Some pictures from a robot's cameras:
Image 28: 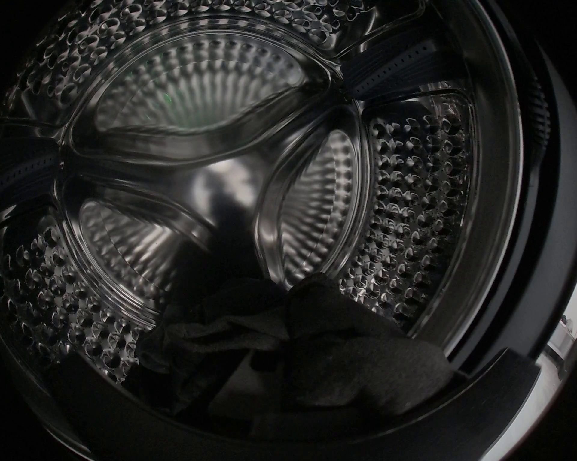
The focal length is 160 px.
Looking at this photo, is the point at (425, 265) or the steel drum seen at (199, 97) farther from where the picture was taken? The point at (425, 265).
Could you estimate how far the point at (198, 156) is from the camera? ~0.139 metres.
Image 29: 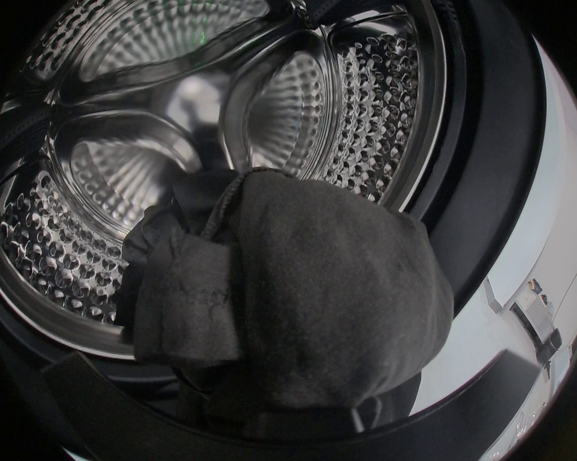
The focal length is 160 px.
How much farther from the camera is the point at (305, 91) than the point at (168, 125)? ~0.074 metres.
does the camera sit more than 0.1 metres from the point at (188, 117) Yes.
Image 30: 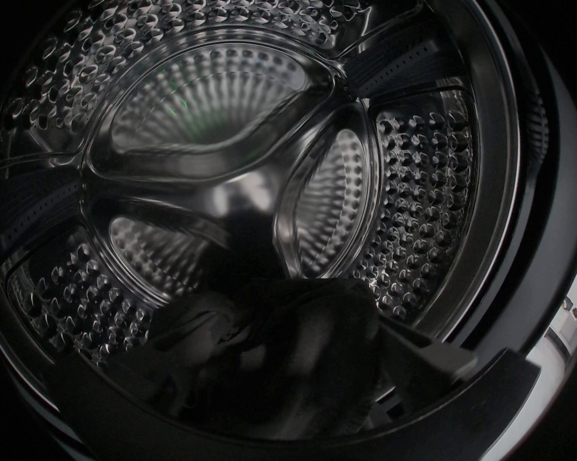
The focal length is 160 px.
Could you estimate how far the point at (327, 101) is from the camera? ~0.187 metres.
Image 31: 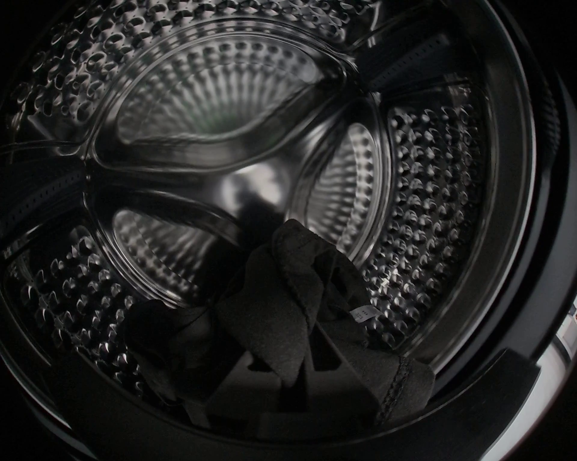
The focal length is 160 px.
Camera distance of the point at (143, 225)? ~0.157 metres.
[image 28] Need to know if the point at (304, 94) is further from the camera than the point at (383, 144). No.
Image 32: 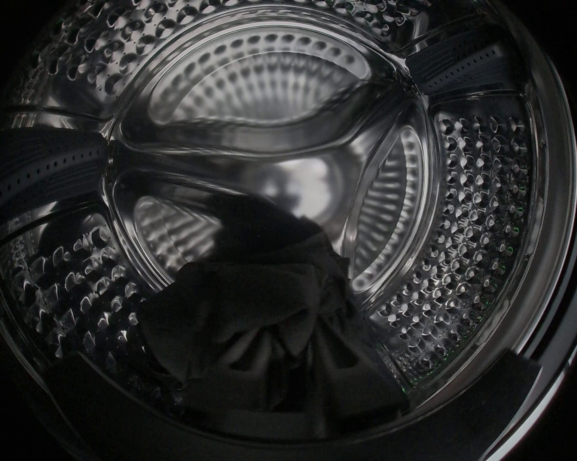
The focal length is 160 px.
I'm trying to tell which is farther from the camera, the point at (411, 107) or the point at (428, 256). The point at (428, 256).
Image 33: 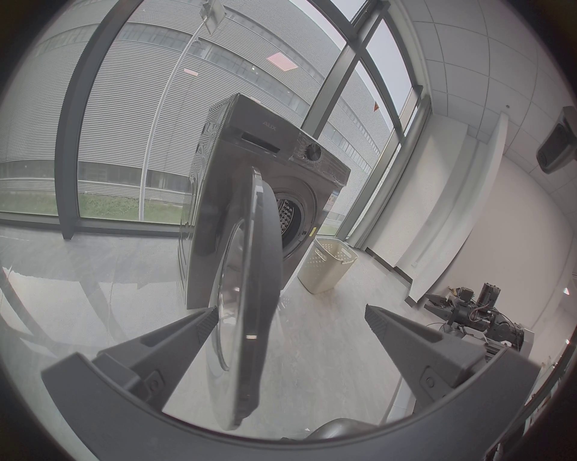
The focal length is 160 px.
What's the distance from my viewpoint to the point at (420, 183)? ~1.935 metres.
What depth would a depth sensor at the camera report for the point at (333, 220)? ~2.143 metres.
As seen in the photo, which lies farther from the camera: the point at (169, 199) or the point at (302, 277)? The point at (302, 277).
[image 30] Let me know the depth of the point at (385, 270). ~0.254 metres.
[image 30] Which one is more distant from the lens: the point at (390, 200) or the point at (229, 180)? The point at (390, 200).
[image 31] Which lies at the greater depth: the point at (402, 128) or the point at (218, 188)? The point at (402, 128).
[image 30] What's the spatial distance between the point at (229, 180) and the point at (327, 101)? ~0.184 metres.
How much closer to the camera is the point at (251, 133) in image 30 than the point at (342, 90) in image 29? 0.050 metres.
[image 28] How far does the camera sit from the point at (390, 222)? ~0.243 metres.
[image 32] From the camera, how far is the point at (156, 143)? ~0.130 metres.
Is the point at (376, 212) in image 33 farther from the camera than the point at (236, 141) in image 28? Yes.
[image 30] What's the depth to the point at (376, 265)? ~0.274 metres.
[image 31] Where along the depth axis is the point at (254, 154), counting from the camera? ~0.165 metres.
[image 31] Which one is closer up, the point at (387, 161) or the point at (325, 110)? The point at (325, 110).
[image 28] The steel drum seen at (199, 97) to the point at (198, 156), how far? ~0.075 metres.
